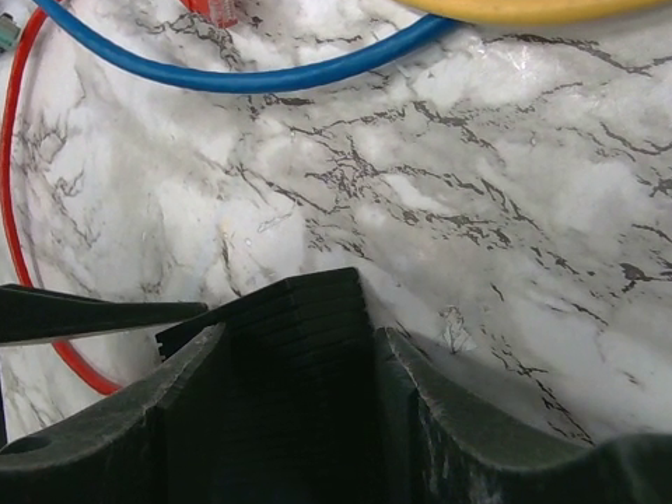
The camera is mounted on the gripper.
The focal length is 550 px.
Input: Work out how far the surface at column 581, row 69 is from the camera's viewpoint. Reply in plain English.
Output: The depth is 11.8 cm.
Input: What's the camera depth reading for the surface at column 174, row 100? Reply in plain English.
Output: 20.9 cm.
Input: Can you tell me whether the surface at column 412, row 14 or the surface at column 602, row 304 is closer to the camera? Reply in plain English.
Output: the surface at column 602, row 304
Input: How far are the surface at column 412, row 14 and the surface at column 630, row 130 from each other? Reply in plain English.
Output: Around 6.2 cm.
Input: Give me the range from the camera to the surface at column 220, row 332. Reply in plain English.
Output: 13.8 cm from the camera.
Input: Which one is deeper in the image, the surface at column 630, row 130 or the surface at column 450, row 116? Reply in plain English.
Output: The surface at column 450, row 116 is farther.
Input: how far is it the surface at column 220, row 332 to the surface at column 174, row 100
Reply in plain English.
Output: My estimate is 11.0 cm.
